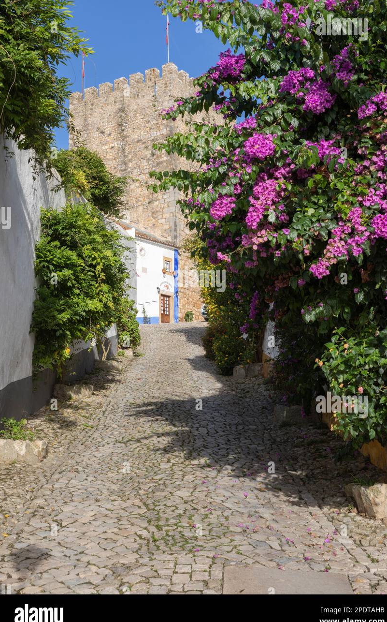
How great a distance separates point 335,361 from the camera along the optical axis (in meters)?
4.51

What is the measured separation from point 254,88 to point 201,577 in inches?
160

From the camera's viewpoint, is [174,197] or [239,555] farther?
[174,197]

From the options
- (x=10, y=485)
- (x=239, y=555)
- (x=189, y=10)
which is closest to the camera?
(x=239, y=555)

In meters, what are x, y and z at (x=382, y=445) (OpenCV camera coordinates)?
(1.80, 1.27, 5.17)

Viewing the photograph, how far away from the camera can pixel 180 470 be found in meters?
6.46

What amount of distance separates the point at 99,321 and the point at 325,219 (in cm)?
597

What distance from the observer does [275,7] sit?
483 cm

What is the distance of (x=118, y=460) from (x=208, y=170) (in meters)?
3.89

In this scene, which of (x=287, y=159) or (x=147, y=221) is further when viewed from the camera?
(x=147, y=221)

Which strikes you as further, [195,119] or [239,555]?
[195,119]

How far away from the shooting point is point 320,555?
14.2 feet

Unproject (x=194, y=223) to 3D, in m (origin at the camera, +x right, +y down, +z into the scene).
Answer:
(0.01, -0.90, 5.59)

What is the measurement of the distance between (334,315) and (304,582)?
6.81ft

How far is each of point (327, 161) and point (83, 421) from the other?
6.37 metres

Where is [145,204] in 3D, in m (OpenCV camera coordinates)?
(-2.96, -6.57, 33.62)

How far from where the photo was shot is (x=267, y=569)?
13.0ft

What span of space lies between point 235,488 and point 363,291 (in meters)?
2.66

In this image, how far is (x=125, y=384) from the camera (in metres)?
12.6

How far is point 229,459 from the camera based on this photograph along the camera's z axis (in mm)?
7052

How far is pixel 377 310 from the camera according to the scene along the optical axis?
15.7 feet

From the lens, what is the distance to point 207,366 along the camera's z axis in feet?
50.9

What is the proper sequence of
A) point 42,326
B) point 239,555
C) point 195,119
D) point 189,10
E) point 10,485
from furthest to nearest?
point 195,119
point 42,326
point 10,485
point 189,10
point 239,555
